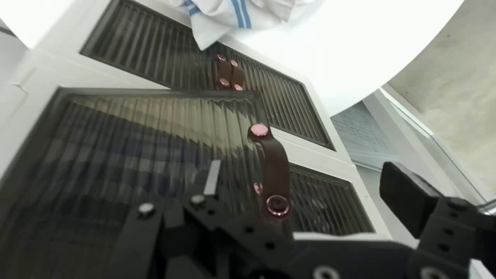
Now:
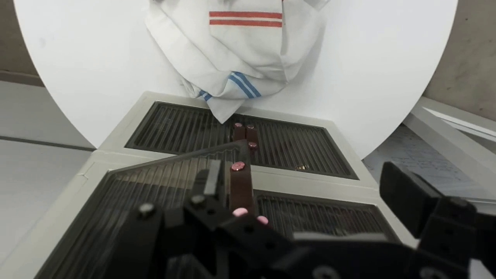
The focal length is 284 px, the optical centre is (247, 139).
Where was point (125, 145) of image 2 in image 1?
[80, 51]
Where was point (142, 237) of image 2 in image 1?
on the gripper
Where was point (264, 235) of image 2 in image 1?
on the gripper
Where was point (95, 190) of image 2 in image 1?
[43, 114]
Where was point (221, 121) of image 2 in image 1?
[201, 48]
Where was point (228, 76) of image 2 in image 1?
out of view
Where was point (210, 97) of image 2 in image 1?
[196, 11]
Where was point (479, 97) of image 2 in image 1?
[410, 81]
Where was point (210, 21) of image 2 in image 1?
out of view
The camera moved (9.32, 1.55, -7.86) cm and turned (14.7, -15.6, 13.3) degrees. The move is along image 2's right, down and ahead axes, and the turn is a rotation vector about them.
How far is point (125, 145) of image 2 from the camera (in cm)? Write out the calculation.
Same point in image 1: (80, 51)
Lens distortion: small
With the camera's turn undone = (80, 51) rotated by (-14.7, 15.6, -13.3) degrees = (169, 158)
Shift in x = 169 - 125 = 44 px
Pixels from centre = 169 - 247 = -78 px
Depth = (focal length × move right - pixels from centre × move ahead) / shift = (284 × 9.32 - (-78) × (-7.86)) / 44 = (2646.88 - 613.08) / 44 = 2033.8 / 44 = 46.2 cm
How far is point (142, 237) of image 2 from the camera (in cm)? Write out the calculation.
Same point in image 1: it moves with the camera, so can't triangulate
Depth by eye ≈ 9.3 cm
